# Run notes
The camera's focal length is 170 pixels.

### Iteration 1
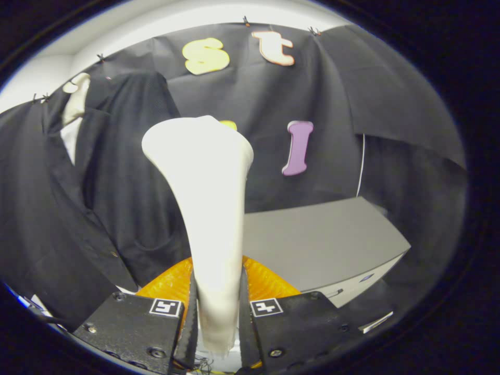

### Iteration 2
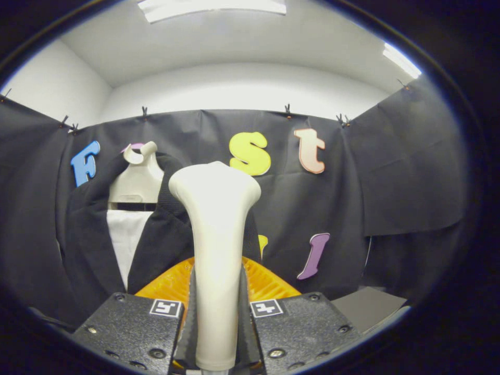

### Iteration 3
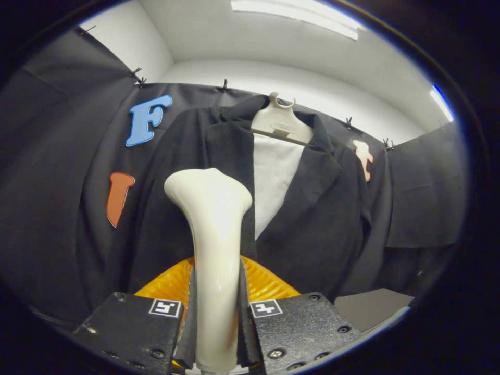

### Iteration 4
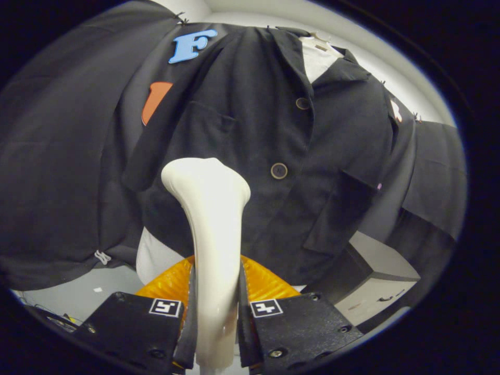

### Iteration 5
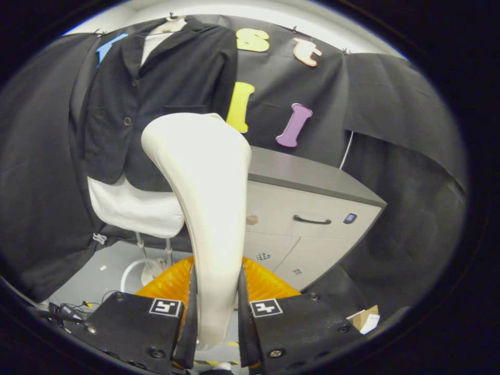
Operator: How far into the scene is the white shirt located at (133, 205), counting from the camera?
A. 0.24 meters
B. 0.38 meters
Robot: B
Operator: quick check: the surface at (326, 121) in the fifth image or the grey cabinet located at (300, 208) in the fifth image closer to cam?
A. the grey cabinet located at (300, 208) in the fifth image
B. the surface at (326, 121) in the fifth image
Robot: A
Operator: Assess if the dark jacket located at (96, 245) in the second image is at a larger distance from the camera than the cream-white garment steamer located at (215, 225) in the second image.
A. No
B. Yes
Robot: B
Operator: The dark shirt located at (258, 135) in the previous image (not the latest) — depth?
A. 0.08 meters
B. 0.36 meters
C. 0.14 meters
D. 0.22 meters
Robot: D
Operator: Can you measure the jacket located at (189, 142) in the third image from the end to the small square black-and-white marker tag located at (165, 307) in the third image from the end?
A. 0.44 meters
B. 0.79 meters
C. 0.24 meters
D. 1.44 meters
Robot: C
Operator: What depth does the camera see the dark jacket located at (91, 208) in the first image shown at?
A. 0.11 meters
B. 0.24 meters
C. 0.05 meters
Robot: B
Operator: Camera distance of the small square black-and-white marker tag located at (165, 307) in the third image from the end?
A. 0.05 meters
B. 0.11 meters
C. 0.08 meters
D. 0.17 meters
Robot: A
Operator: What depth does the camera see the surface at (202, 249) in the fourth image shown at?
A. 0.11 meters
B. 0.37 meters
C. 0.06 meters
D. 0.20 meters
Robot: A
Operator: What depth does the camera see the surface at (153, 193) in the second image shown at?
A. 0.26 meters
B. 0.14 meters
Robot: A
